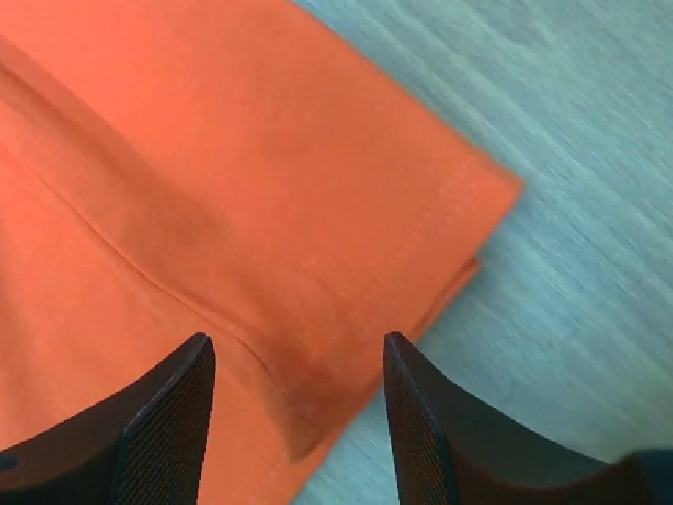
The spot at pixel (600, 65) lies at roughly 18 cm from the camera.
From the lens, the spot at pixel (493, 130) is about 19 cm away.
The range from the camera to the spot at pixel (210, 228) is 20 cm.
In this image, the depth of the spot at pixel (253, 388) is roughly 21 cm.
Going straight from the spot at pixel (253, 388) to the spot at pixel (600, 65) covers 15 cm.
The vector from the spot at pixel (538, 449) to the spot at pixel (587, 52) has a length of 14 cm.
